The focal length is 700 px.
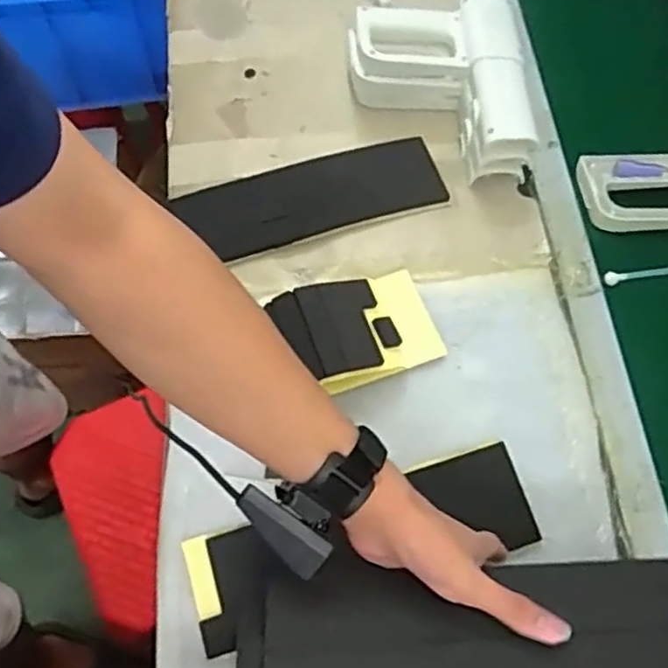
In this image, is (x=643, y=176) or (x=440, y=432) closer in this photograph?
(x=440, y=432)

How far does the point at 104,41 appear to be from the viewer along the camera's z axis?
96.4 centimetres

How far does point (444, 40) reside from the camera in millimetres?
763

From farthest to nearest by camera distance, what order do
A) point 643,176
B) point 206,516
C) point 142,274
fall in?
1. point 643,176
2. point 206,516
3. point 142,274

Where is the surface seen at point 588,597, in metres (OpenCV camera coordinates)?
(0.189, 0.195, 0.526)

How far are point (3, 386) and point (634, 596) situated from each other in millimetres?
666

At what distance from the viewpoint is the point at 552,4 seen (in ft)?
4.220

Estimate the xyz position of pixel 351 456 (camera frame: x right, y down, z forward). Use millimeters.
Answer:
(11, 76, 439)

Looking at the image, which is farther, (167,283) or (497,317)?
(497,317)

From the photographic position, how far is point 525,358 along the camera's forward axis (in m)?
0.716

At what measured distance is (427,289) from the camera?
0.748 m

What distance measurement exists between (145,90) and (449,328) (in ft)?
1.855

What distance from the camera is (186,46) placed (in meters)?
0.861

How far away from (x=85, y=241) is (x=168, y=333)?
66 millimetres

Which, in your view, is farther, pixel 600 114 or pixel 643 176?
pixel 600 114

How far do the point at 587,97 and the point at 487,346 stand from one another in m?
0.897

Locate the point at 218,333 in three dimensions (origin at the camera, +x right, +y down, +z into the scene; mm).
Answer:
(-65, -1, 394)

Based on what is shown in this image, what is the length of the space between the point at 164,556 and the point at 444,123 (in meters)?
0.536

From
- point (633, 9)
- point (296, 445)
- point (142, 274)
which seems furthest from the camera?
point (633, 9)

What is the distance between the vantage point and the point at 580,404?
70.1 centimetres

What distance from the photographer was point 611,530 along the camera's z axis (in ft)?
2.094

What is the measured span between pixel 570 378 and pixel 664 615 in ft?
0.836

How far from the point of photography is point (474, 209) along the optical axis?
776mm
